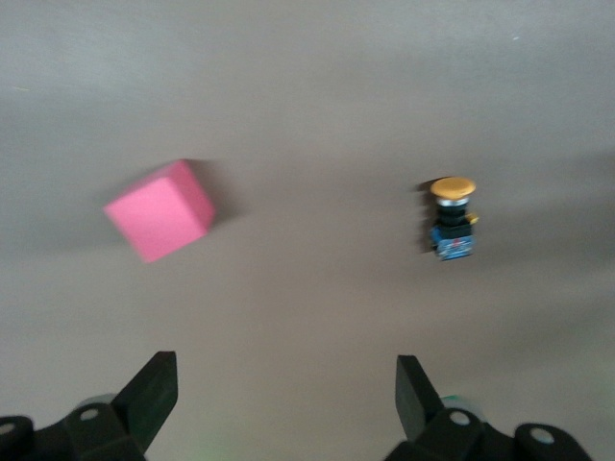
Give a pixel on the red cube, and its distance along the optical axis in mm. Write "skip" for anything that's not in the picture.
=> [160, 210], 305 mm
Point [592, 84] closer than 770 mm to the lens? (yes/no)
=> Yes
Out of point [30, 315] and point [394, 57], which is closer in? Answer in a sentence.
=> Comparing how far point [30, 315] and point [394, 57] are from the camera, the nearer is point [394, 57].
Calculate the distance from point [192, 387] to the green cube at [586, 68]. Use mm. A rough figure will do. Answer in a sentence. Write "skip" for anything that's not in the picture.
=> skip
